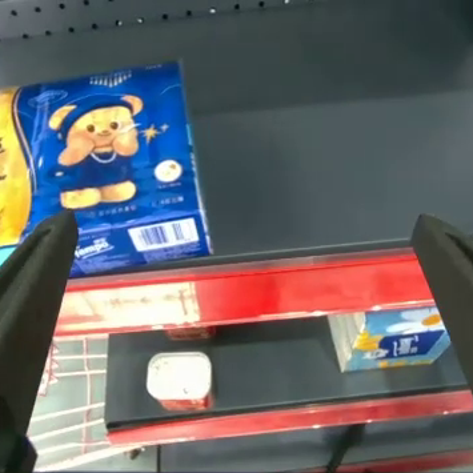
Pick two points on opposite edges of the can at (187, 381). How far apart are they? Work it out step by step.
Actual size ≈ 8.6 cm
Opposite edges: (147, 381), (211, 381)
Size in pixels = 211 - 147 = 64 px
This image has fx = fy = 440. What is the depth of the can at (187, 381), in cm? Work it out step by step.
Distance = focal length · actual size / size in pixels = 440 · 8.6 / 64 = 59.1 cm
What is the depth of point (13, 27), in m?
0.427
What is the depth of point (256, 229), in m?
0.296
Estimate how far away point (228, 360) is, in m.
0.689
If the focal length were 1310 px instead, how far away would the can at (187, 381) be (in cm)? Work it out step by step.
Distance = focal length · actual size / size in pixels = 1310 · 8.6 / 64 = 176.0 cm
